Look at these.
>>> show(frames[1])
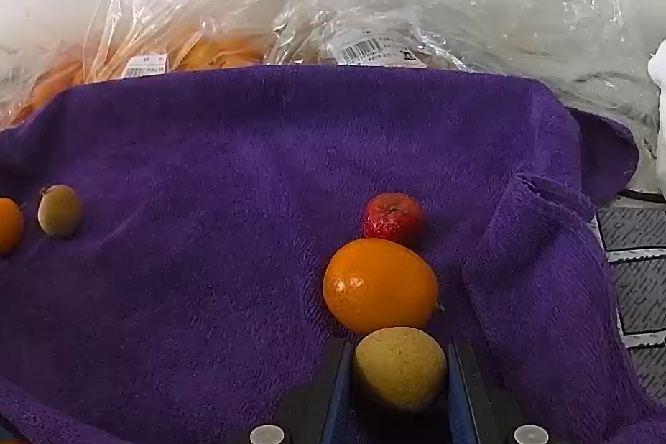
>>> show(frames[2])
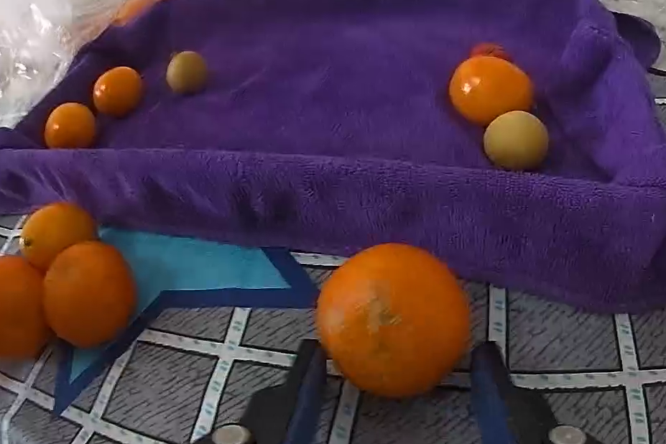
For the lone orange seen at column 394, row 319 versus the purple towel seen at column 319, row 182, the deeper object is the purple towel.
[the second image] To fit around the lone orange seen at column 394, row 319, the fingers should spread 0.039 m.
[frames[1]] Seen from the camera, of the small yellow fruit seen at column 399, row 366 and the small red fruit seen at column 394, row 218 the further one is the small red fruit.
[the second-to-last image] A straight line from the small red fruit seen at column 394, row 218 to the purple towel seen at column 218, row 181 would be 0.102 m long.
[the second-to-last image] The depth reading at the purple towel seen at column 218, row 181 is 0.208 m.
